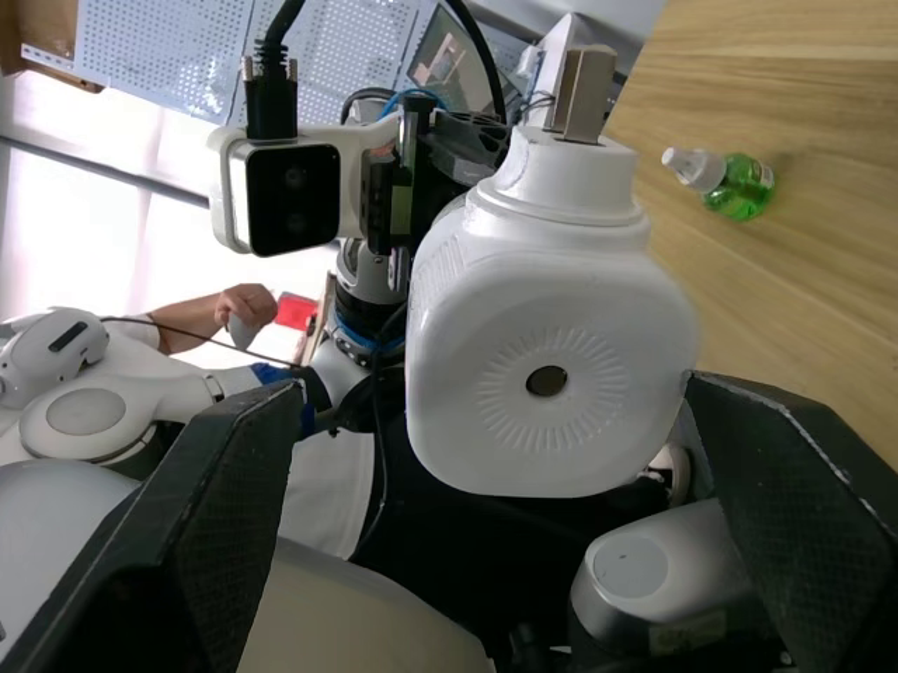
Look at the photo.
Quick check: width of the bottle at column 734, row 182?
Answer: 1.4 inches wide.
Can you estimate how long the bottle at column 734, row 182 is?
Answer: I make the bottle at column 734, row 182 about 3.4 inches.
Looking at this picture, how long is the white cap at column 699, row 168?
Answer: It comes to about 1.8 inches.
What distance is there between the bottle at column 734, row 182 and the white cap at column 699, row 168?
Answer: That's roughly 1.2 inches.
